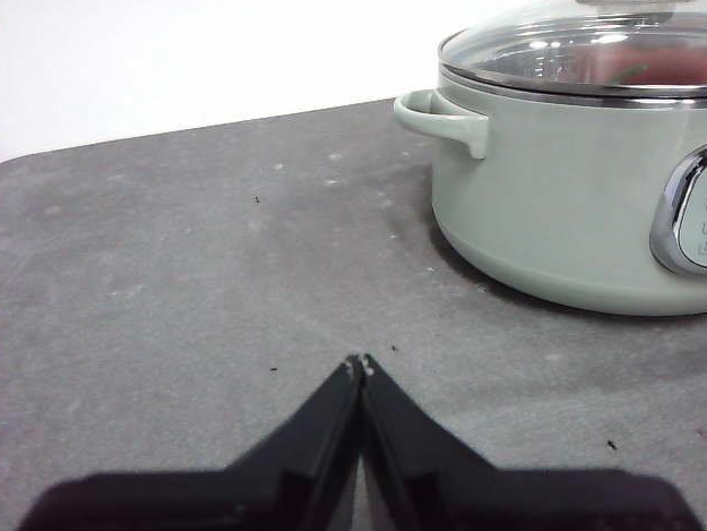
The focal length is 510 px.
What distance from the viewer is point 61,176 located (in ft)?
2.10

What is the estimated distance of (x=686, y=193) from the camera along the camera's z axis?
0.788 feet

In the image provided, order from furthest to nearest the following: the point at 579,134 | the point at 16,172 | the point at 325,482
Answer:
the point at 16,172 > the point at 579,134 > the point at 325,482

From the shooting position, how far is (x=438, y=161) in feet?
1.15

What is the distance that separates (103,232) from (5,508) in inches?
11.55

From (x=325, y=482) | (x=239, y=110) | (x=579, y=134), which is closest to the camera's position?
(x=325, y=482)

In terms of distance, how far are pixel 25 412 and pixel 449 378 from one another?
0.802ft

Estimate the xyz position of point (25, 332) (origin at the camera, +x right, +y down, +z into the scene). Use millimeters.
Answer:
(-232, 47, 367)

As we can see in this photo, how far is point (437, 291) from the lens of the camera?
35.6 centimetres

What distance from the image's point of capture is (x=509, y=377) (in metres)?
0.28

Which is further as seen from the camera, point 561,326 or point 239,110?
point 239,110

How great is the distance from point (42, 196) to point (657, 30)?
622 millimetres

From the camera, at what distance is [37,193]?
1.961 ft

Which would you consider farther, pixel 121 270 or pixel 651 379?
pixel 121 270

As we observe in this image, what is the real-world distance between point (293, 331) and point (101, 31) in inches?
22.20

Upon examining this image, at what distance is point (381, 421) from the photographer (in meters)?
0.09

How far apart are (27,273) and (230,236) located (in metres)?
0.17

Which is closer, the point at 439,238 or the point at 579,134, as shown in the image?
the point at 579,134

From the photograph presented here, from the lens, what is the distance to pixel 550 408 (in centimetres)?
26.2

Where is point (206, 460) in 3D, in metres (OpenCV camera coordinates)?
(-0.074, 0.098, 0.259)

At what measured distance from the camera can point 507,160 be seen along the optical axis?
285mm

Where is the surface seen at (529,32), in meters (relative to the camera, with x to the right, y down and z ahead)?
(0.139, -0.183, 0.405)

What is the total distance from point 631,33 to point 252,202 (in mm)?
356
